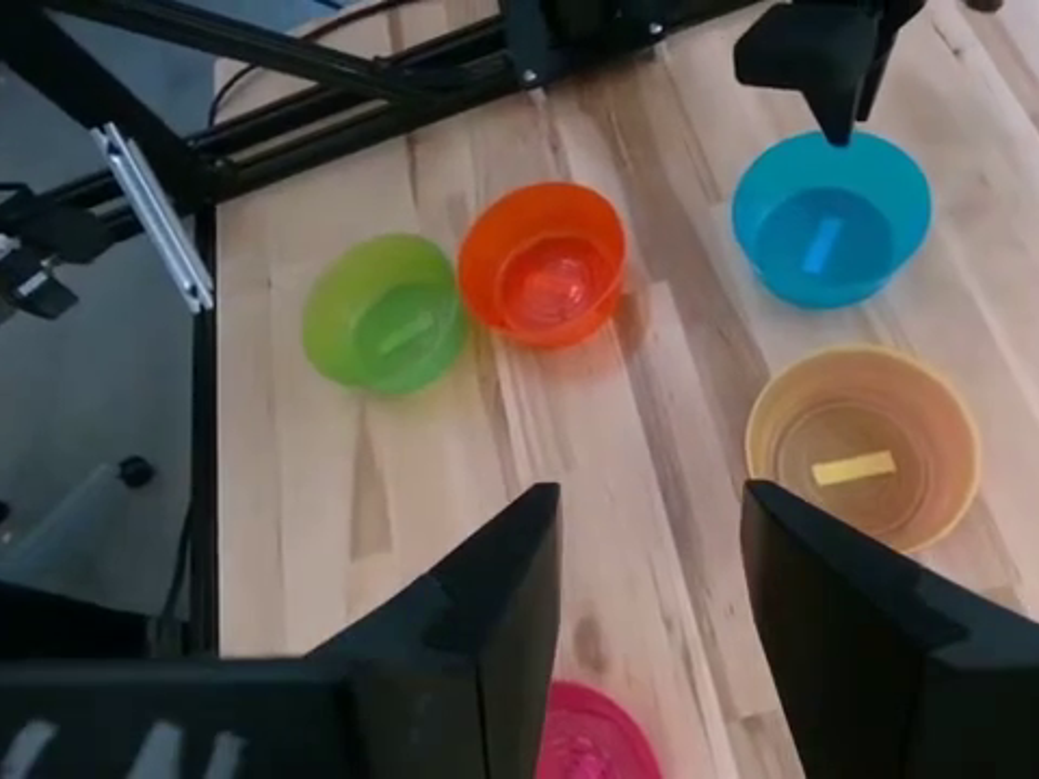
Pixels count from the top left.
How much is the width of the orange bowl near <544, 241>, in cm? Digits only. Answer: 11.4
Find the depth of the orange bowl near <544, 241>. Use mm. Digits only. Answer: 523
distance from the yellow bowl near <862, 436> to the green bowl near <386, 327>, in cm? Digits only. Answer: 34.4
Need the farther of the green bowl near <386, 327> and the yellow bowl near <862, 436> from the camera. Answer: green bowl
